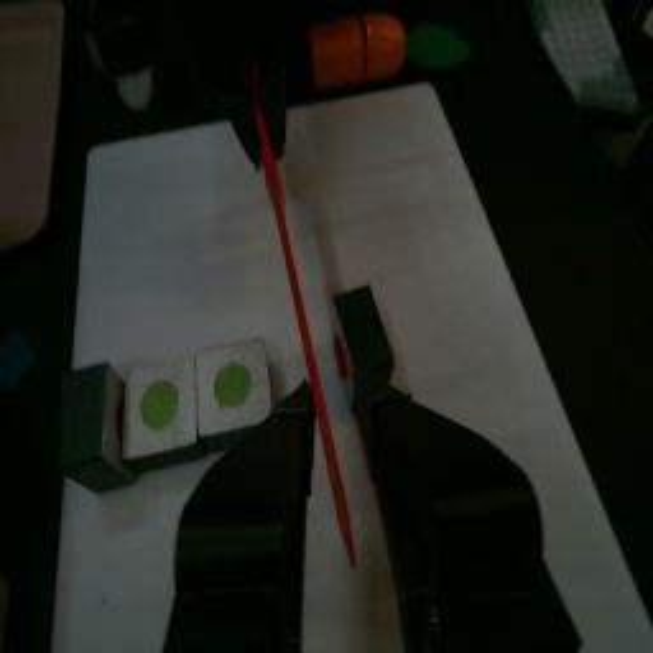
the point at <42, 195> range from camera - 25.4cm
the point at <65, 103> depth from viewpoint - 29.7cm
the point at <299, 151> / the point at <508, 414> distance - 17.9cm
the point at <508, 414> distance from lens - 20.1cm
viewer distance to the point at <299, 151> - 26.8cm
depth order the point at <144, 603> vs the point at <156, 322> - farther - The point at <156, 322>
